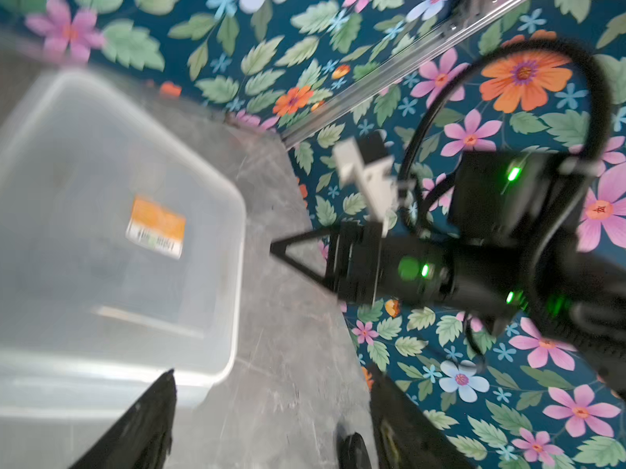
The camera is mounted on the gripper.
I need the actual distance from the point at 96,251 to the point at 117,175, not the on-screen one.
7.8 cm
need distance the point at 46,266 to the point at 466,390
76.0 cm
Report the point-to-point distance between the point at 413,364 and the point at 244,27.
70.7 cm
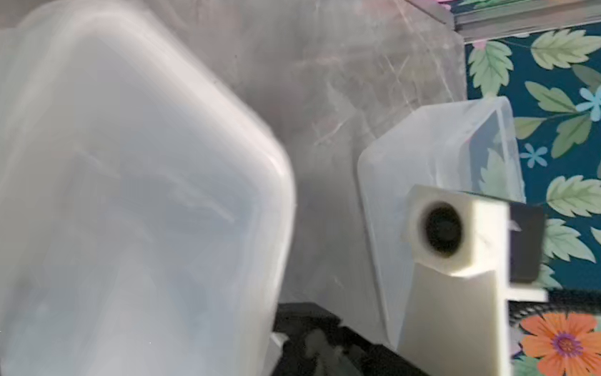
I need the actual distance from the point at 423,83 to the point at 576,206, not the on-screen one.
27.3 cm
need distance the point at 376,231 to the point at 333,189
6.1 cm
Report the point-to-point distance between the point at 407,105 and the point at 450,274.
30.7 cm
